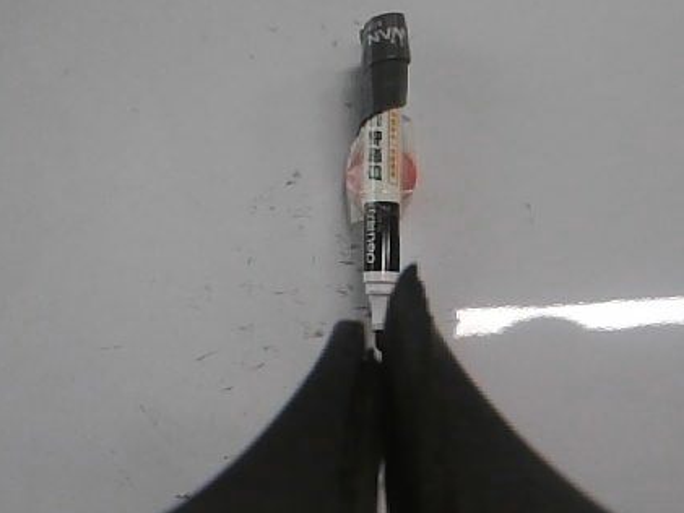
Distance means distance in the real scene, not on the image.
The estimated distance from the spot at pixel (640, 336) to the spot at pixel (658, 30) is 135 mm.
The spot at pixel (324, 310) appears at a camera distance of 334 mm.
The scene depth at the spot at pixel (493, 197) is 338 mm.
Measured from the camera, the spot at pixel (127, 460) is 330 mm away.
